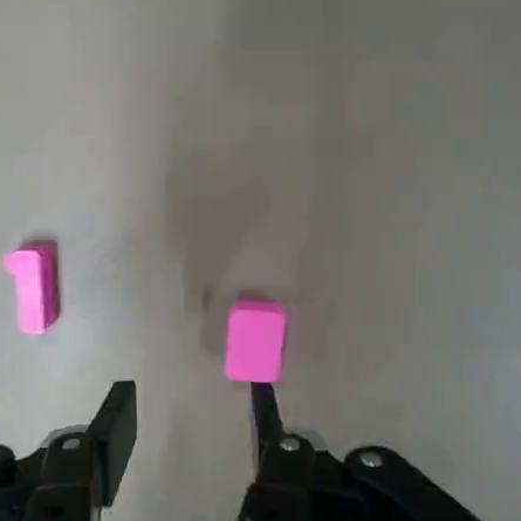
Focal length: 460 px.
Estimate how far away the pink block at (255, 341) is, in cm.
19.4
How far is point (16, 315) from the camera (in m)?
0.206
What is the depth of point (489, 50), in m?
0.169
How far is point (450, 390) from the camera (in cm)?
20.3
